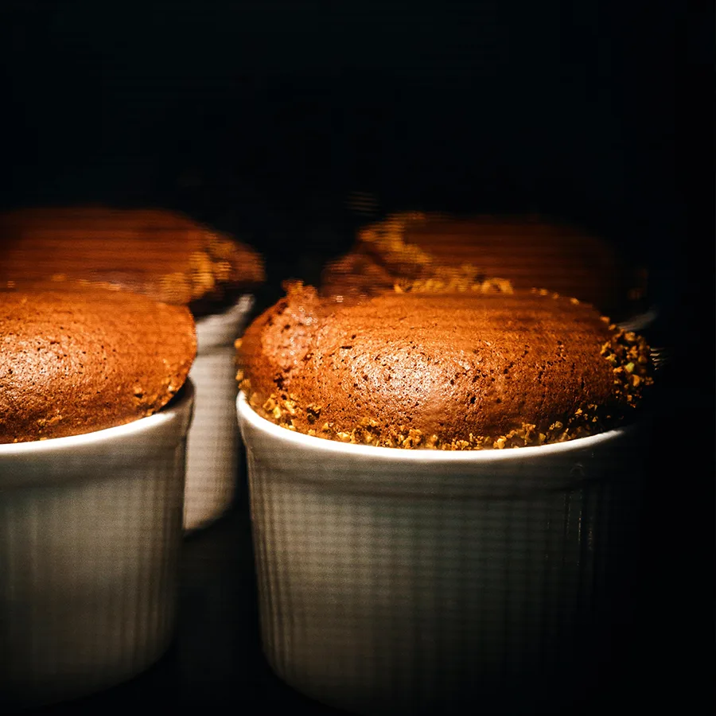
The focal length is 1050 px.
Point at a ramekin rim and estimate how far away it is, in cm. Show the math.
Pixel: (421, 455)
Edges: (239, 420), (631, 429)
Apparent span = sqrt((631 - 239)^2 + (429 - 420)^2) = 392 px
Real span: about 8.6 cm
Depth = focal length * real span / apparent span = 1050 * 8.6 / 392 = 23.0 cm
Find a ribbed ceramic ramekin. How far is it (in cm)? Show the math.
Pixel: (214, 418)
Edges: (204, 526), (244, 295)
Apparent span = sqrt((244 - 204)^2 + (526 - 295)^2) = 234 px
Real span: about 6.2 cm
Depth = focal length * real span / apparent span = 1050 * 6.2 / 234 = 27.8 cm
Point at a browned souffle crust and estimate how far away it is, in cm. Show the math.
Pixel: (441, 370)
Edges: (240, 363), (651, 373)
Apparent span = sqrt((651 - 240)^2 + (373 - 363)^2) = 411 px
Real span: about 9.1 cm
Depth = focal length * real span / apparent span = 1050 * 9.1 / 411 = 23.2 cm
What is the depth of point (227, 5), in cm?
22.2
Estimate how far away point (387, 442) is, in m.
0.23
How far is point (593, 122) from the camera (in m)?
0.22
